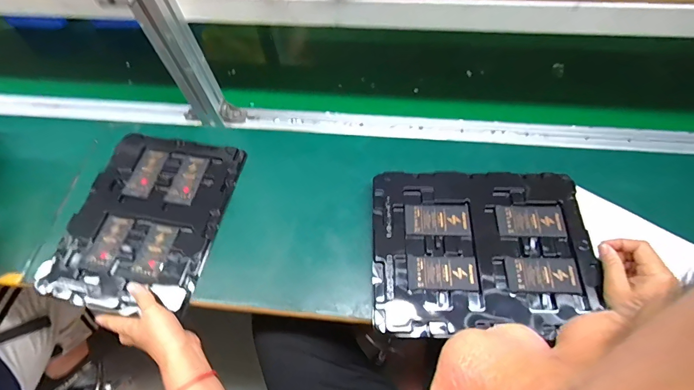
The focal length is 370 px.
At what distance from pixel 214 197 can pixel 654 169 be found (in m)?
0.666

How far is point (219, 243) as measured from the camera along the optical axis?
1.757 ft

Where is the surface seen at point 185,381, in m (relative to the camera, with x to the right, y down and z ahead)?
(-0.190, 0.219, 0.433)

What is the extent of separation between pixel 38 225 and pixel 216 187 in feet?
0.916

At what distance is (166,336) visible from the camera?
45.0cm

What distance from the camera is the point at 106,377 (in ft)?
3.368

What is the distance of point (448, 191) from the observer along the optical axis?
51.2 cm

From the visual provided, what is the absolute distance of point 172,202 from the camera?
0.565 m

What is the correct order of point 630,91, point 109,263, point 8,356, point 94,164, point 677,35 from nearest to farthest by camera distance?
point 677,35
point 109,263
point 94,164
point 8,356
point 630,91

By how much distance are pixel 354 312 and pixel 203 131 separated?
1.303ft

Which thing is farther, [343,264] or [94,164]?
[94,164]

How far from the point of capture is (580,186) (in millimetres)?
542

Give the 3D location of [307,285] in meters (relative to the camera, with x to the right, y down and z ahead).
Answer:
(-0.054, 0.125, 0.508)

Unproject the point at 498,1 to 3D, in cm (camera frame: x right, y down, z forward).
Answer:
(18.0, -23.0, 43.8)

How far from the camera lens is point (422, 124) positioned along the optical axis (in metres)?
0.619

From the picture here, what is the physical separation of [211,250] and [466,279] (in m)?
0.351

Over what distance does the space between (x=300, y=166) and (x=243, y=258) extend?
6.39 inches

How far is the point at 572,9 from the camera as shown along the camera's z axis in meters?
0.434

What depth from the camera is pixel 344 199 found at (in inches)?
21.65

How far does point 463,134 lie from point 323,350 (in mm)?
412

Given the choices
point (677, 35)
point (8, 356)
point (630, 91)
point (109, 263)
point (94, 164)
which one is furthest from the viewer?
point (630, 91)

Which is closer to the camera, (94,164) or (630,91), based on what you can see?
(94,164)

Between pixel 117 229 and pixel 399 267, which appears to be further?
pixel 117 229
